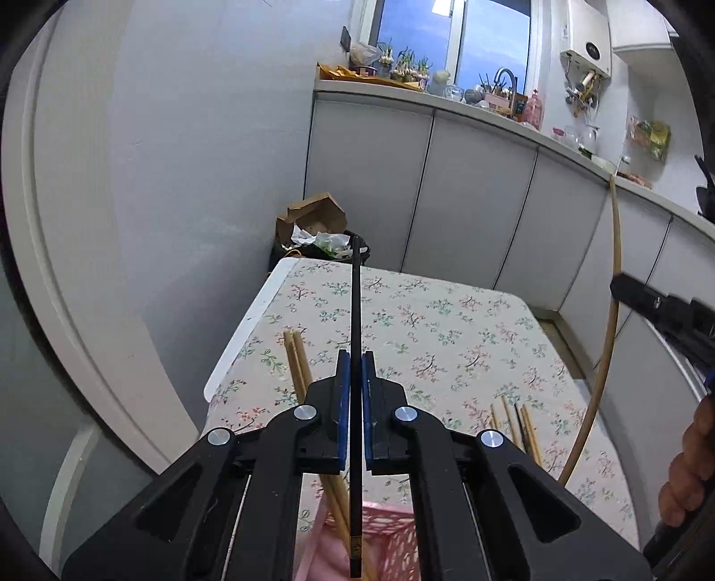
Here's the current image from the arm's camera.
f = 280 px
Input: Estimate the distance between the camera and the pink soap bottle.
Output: 104.6 cm
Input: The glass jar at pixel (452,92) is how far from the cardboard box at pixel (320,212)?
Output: 110.2 cm
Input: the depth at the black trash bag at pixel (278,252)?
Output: 73.5 cm
